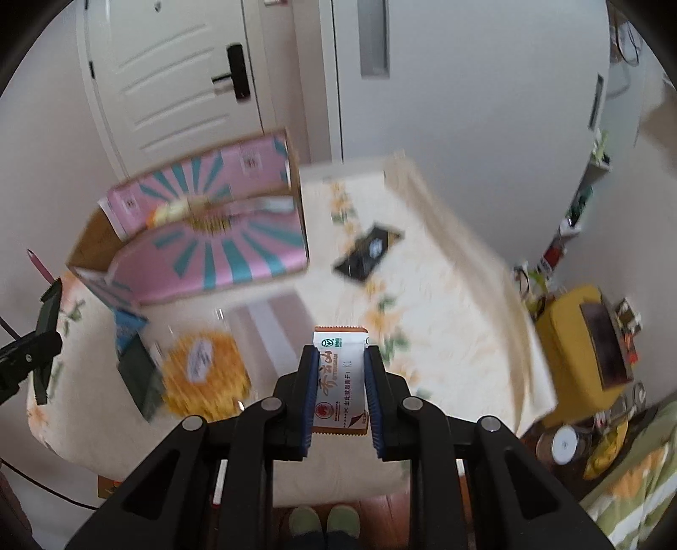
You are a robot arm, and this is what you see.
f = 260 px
Query: Tell me the distance from the viewpoint to the white-and-orange sachet located at (339, 378).
Result: Estimated at 11.1 cm.
Query: From the camera's point of view, which is nearer: point (216, 107) or point (227, 240)?
Result: It's point (227, 240).
Query: Give me the range from the camera to the floral table located at (444, 321).
Result: Maybe 23.0 cm.
Query: Where along the depth axis is point (340, 212), counting from the camera?
Result: 34.8 cm or so.
Query: Which one is less deep in the scene, point (214, 402) or point (393, 325)?
Result: Going with point (214, 402).
Query: Give me the range from the camera to point (377, 375).
Result: Somewhere near 9.2 cm.
Query: Give me the depth of point (316, 216).
Result: Around 34.5 cm.
Query: Give me the direct distance from the white-and-orange sachet located at (339, 378) to the floral table located at (444, 321).
Result: That's roughly 15.5 cm.
